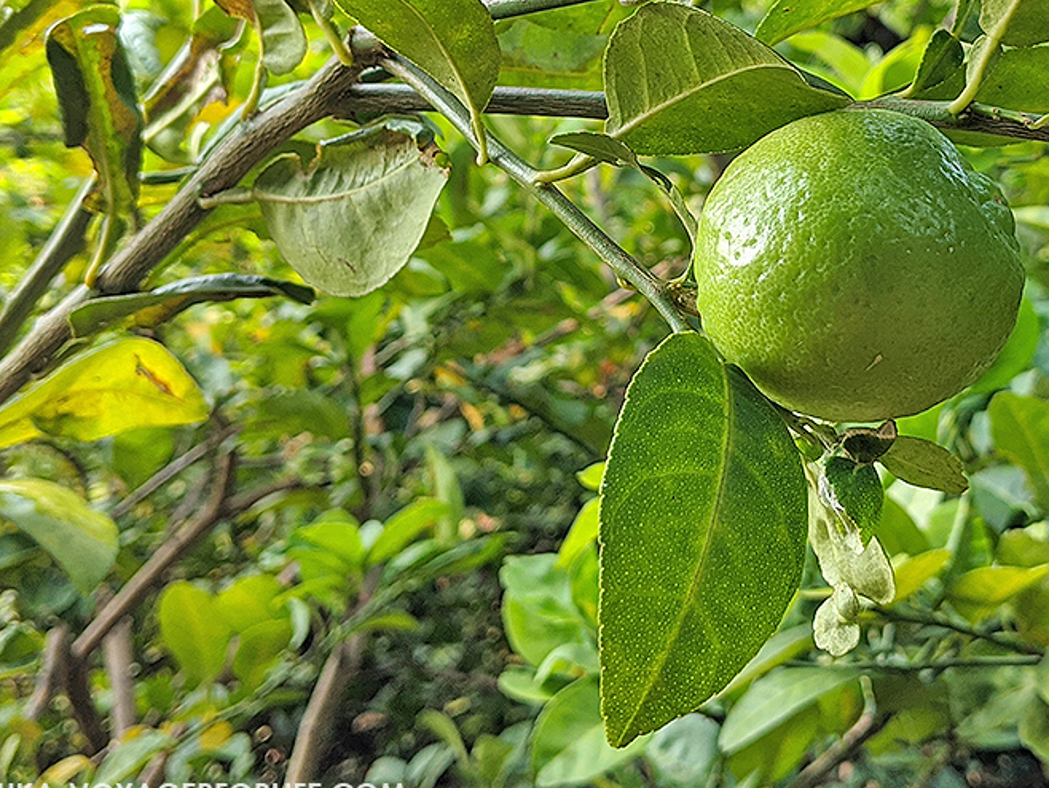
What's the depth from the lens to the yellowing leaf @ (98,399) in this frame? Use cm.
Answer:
Roughly 35.5 cm from the viewpoint.
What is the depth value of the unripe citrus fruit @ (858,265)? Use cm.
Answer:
20.6 cm from the camera.
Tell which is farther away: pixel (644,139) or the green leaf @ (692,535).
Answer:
Pixel (644,139), by depth.
